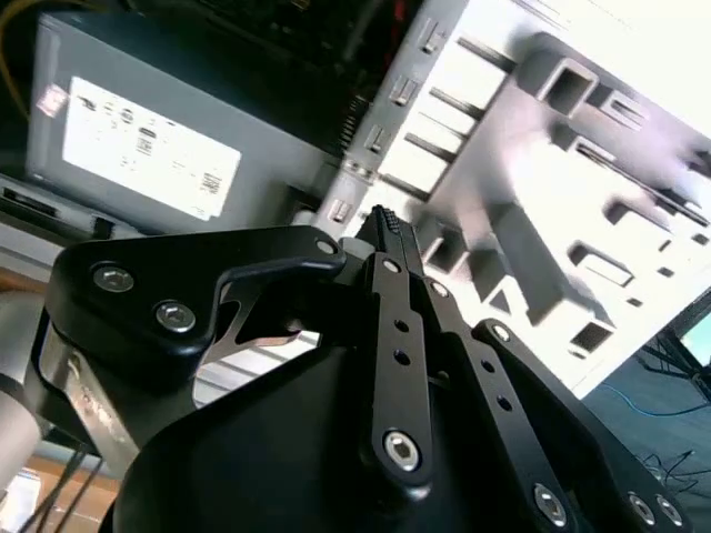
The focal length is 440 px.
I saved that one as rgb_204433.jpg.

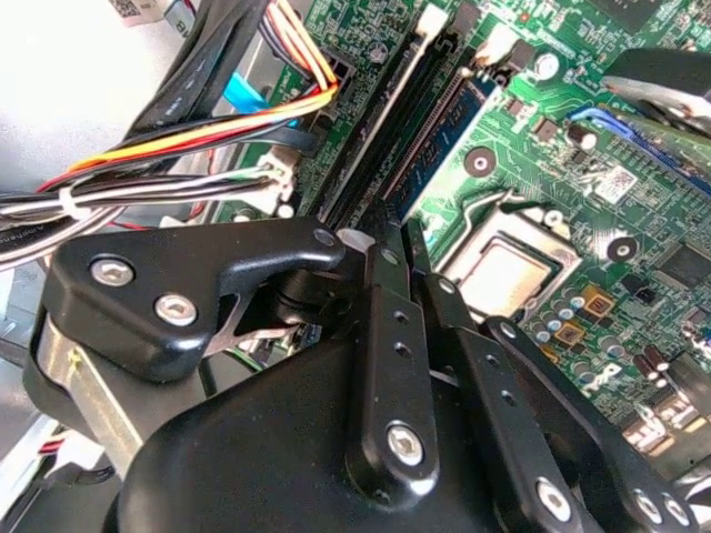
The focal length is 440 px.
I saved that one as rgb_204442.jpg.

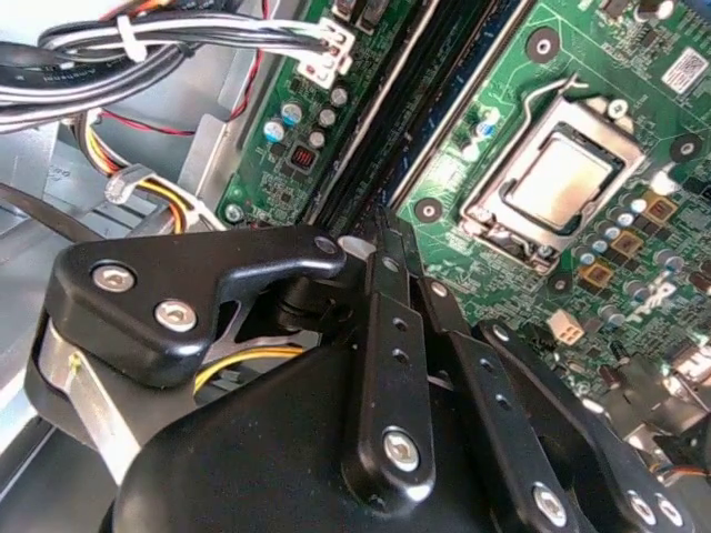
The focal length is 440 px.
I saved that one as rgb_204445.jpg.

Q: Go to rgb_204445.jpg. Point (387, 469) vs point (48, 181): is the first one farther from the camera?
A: No.
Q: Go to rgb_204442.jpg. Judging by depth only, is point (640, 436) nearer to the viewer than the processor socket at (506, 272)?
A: No.
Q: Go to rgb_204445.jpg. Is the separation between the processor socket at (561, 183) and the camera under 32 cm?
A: Yes.
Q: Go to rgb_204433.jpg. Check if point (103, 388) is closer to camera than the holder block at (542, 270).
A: Yes.
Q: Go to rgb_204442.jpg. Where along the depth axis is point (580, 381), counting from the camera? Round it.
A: 22 cm.
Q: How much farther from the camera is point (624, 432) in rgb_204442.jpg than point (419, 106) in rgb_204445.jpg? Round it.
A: 7 cm.
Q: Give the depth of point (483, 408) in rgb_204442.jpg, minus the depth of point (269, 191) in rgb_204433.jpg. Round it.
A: -13 cm.
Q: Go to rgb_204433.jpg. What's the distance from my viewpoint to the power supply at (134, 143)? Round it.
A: 21 cm.
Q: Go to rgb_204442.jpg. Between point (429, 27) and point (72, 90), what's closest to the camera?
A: Point (429, 27).
